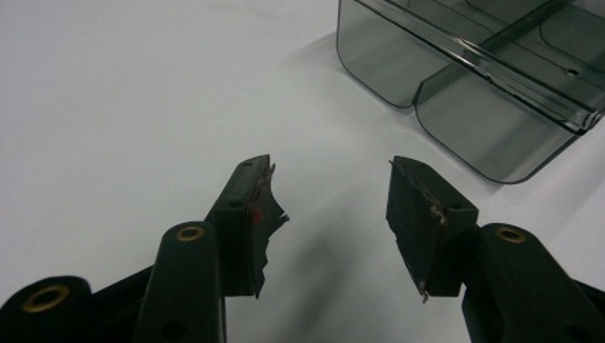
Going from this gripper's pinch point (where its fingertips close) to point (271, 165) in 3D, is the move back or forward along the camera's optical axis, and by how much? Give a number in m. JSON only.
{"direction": "forward", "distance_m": 0.038}

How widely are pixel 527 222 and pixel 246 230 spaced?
129 mm

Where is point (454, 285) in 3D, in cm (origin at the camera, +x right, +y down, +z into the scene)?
(3.7, 2.8, 7.6)

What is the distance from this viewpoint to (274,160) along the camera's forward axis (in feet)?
0.51

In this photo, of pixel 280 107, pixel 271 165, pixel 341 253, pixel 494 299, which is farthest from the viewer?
pixel 280 107

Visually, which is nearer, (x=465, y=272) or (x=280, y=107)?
(x=465, y=272)

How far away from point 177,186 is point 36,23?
187 millimetres

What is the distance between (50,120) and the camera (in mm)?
169

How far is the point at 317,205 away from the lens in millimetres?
141

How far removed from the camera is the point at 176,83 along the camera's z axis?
18.5 centimetres

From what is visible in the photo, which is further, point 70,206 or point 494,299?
point 70,206

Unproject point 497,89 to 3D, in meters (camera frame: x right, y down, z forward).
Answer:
(0.074, -0.031, 0.116)

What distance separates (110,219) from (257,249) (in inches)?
3.65

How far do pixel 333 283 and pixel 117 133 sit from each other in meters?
0.14

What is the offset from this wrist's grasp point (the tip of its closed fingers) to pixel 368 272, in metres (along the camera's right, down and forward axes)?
(0.017, 0.033, 0.011)

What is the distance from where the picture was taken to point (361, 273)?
12.4 cm

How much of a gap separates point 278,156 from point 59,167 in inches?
4.30

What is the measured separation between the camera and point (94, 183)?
0.15 meters

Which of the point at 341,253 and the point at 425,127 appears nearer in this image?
the point at 341,253

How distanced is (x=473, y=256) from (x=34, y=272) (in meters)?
0.16

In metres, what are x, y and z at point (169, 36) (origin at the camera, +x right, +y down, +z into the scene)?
(-0.091, -0.092, 0.210)

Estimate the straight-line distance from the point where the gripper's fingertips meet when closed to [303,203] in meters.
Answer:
0.03

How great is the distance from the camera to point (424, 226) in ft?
0.26

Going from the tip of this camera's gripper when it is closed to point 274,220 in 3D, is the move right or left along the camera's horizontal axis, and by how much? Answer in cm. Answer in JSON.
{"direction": "left", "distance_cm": 2.1}

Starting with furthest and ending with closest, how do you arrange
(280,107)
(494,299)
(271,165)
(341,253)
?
(280,107) → (271,165) → (341,253) → (494,299)

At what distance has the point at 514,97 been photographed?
0.11 metres

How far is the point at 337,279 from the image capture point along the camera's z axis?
0.12m
